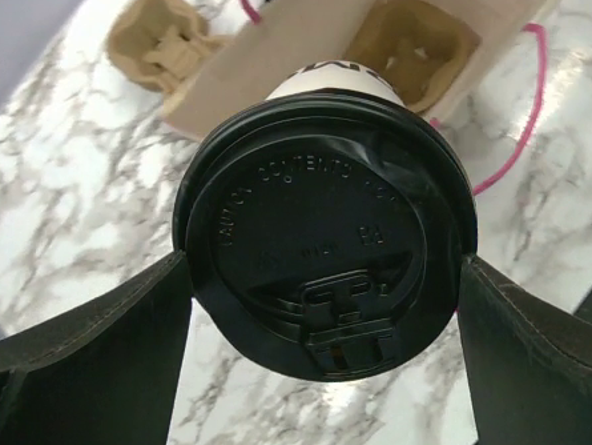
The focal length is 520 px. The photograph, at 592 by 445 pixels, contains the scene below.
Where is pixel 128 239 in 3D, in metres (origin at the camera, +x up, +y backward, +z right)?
(-0.019, -0.622, -0.191)

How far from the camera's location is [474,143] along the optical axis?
0.503 metres

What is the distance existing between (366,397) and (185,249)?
39.3cm

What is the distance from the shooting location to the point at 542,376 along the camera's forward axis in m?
0.081

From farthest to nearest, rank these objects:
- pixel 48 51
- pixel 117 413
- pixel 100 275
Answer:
pixel 48 51 → pixel 100 275 → pixel 117 413

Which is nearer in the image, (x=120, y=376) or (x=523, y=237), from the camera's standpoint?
(x=120, y=376)

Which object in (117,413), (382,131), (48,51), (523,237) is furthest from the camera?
(48,51)

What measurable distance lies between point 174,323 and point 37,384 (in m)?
0.056

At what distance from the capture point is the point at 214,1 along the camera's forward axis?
645 mm

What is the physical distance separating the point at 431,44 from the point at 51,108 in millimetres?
500

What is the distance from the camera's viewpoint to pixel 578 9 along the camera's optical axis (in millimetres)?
489

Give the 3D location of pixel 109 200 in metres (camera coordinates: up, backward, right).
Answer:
(0.027, -0.641, -0.219)

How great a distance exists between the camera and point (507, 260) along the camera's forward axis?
47.2 cm

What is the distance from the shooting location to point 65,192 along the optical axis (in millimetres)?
666

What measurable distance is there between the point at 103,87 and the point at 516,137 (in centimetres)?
50.5

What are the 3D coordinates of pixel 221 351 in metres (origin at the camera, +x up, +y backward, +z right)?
(-0.133, -0.555, -0.076)

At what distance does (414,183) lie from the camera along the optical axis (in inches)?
5.15

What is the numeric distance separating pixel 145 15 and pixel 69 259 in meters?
0.298

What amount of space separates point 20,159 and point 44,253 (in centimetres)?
13.7

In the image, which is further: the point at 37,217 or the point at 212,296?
the point at 37,217

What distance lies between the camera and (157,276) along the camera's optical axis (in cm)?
12.9

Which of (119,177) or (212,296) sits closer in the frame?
(212,296)

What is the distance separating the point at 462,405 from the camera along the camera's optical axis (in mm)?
464
